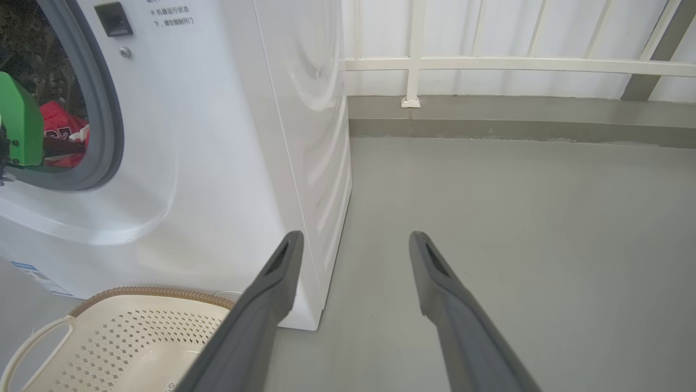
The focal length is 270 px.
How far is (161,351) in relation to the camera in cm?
42.4

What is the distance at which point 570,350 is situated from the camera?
375 mm

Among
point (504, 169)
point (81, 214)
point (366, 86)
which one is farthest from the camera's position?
point (366, 86)

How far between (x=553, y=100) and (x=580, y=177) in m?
0.379

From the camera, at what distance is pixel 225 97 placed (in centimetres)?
18.6

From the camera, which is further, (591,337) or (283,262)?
(591,337)

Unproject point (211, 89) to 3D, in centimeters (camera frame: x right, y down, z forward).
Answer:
(-9.1, -7.2, 18.4)

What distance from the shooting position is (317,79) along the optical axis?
0.341 m

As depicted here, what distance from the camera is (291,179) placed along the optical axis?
0.898ft

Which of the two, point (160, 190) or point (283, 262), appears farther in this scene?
point (160, 190)

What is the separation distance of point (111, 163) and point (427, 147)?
78.3cm

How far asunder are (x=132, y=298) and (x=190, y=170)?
11.05 inches

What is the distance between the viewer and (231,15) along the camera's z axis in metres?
0.163

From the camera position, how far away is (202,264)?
1.080ft

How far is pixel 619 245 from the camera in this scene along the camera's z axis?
1.663 ft

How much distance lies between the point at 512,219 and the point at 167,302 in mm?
672

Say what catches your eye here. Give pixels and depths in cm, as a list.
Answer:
- washing machine [229,135]: 20.5 cm
- basket [135,326]: 40.7 cm
- clothes [57,128]: 34.6 cm

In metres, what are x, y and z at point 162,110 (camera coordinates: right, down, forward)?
(-0.150, -0.069, 0.220)
